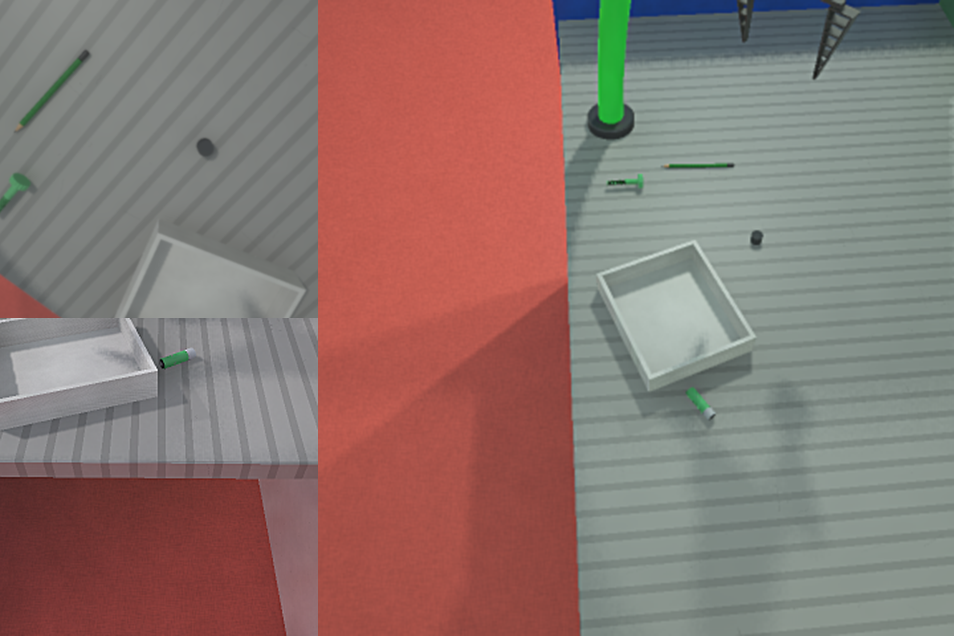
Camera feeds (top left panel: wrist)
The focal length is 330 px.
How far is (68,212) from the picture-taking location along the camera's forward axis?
425 mm

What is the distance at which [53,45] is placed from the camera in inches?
14.74

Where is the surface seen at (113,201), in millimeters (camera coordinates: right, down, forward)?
(-57, 54, 420)

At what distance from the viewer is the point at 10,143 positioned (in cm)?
40.4

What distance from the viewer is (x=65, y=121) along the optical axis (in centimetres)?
39.6

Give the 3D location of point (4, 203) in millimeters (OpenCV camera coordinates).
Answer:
(-189, 54, 407)

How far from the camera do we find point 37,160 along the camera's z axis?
16.10 inches

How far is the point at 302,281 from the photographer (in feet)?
1.449

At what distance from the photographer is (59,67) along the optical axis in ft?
1.248

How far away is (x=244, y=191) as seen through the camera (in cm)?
41.2

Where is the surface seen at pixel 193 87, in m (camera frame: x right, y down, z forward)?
(0.040, -0.083, 0.382)

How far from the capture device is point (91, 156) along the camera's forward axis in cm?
40.6

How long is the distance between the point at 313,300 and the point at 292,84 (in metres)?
0.293
